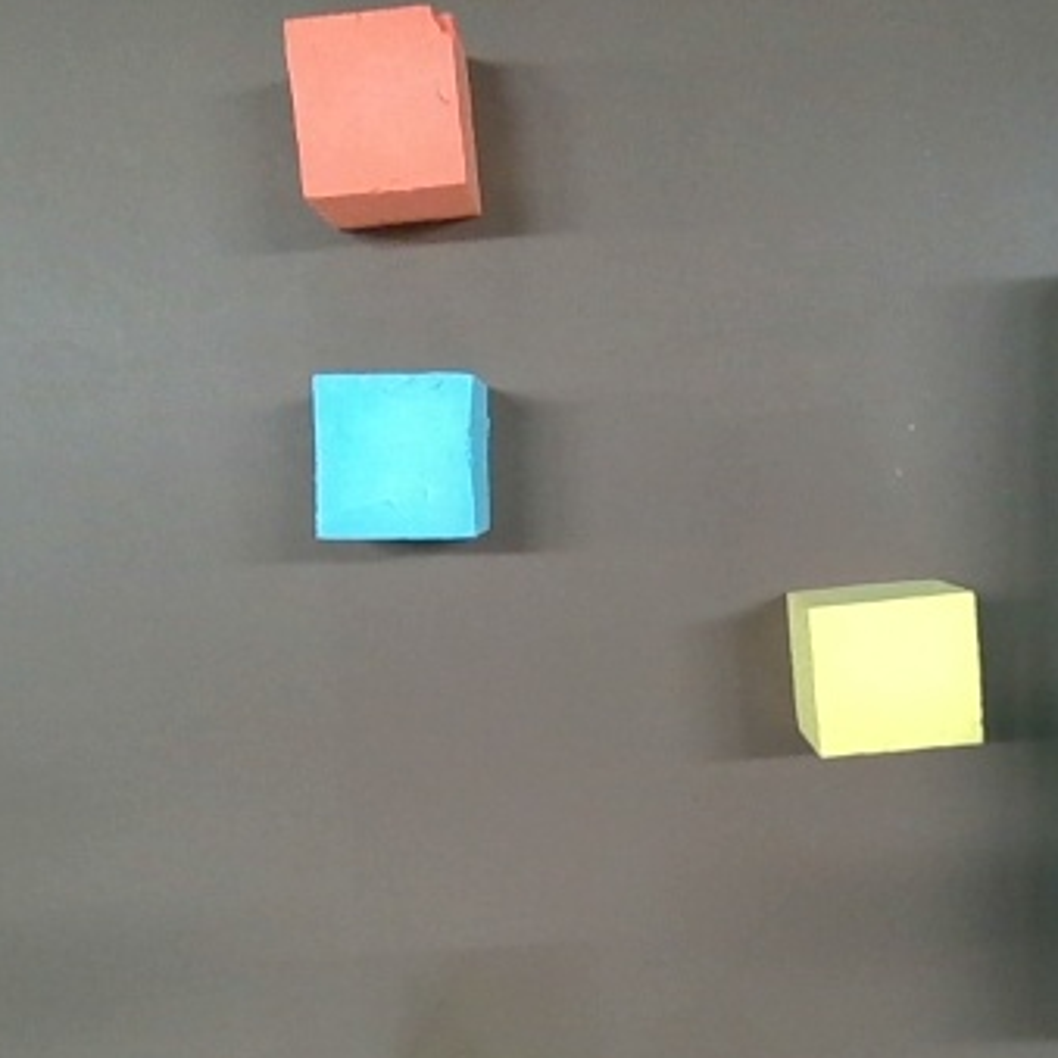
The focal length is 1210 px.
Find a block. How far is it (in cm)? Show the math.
Location: (376, 76)
Edges: (299, 127), (470, 108)
Apparent size = sqrt((470 - 299)**2 + (127 - 108)**2) = 172 px
Physical size ~ 6.2 cm
Depth = focal length * physical size / apparent size = 1210 * 6.2 / 172 = 43.6 cm
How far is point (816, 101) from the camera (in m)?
0.486
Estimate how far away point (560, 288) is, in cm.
49.6
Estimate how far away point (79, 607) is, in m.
0.514
